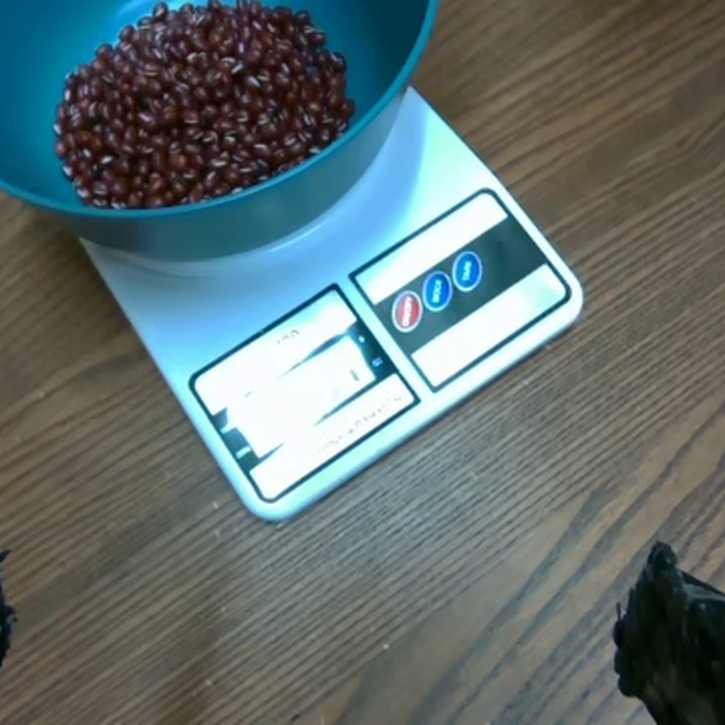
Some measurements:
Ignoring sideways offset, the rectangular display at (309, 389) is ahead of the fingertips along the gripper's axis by 14 centimetres.
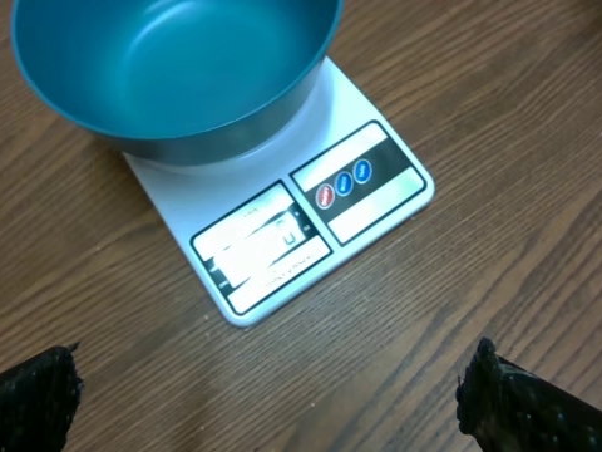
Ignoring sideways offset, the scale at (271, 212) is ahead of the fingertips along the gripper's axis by 16 centimetres.
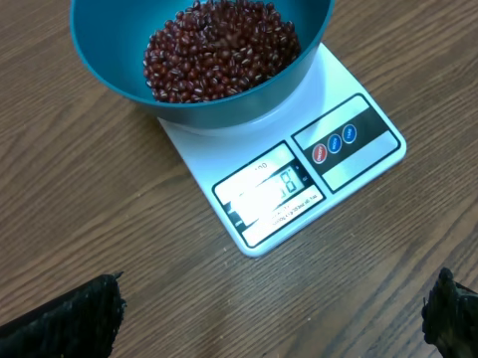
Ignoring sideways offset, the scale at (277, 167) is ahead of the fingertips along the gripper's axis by 16 centimetres.
